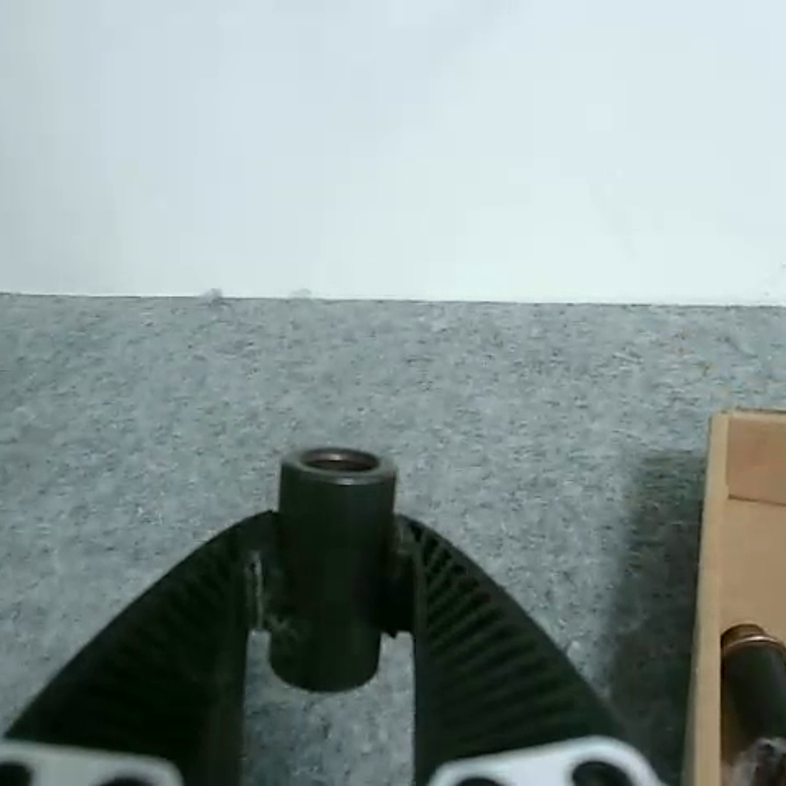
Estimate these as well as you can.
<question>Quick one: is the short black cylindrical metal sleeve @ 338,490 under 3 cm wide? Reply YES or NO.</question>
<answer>YES</answer>
